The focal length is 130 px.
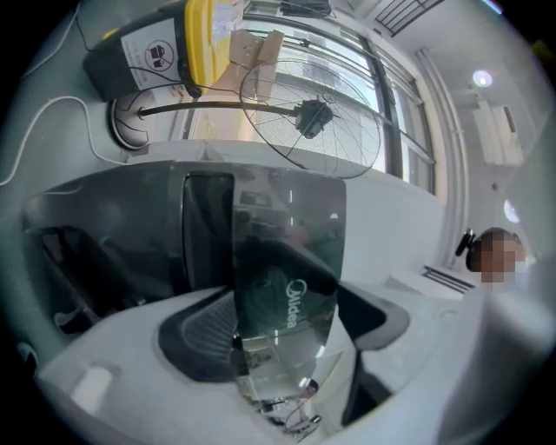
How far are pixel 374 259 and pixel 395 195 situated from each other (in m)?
0.697

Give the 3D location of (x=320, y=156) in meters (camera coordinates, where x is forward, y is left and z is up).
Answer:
(0.853, -0.263, 0.447)

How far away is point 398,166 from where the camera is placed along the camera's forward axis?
4.550ft

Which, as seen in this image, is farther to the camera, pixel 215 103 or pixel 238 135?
pixel 238 135

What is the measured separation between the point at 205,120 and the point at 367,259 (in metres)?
1.913

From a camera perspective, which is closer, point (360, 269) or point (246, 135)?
point (246, 135)

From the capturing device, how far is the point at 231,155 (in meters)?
0.719

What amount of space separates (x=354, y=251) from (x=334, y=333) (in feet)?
3.574

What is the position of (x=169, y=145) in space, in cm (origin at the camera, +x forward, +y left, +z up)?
(56.9, 66.6, 43.5)

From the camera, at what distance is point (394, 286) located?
3.852ft

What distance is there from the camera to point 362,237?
1.058 m

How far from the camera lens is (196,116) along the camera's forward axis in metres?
0.821

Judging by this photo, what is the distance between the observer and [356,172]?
37.32 inches

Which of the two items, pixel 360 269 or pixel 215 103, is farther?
pixel 360 269

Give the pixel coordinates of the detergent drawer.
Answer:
(287, 253)

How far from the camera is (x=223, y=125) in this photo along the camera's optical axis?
0.874 m

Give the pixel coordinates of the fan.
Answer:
[308, 113]

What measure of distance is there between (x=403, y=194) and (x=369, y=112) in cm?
111.5

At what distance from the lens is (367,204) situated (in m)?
1.023
